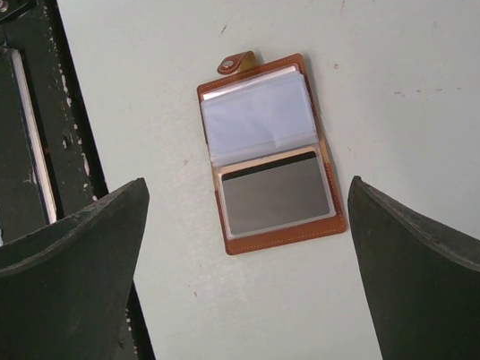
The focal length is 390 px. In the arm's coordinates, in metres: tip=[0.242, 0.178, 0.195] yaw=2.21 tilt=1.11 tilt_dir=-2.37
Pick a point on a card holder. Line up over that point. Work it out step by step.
Card holder: pixel (277, 194)
Going straight down, the gripper lands at: (305, 207)
Error right in the picture ≈ -0.023 m
Error up in the picture ≈ 0.011 m
Picture right, in the arm's axes = (cos(yaw), sin(yaw)) = (cos(2.21), sin(2.21)) = (-0.597, 0.803)
Picture up, in the arm's axes = (-sin(yaw), cos(yaw)) = (-0.803, -0.597)
Move = error right * picture right + error up * picture up = -0.023 * (-0.597, 0.803) + 0.011 * (-0.803, -0.597) = (0.005, -0.025) m
Goal = tip + move = (0.242, 0.178) + (0.005, -0.025) = (0.247, 0.153) m
Distance to move = sqrt(0.005^2 + (-0.025)^2) = 0.025 m
Lined up to begin with (within 0.02 m)? 0.025 >= 0.02, so no
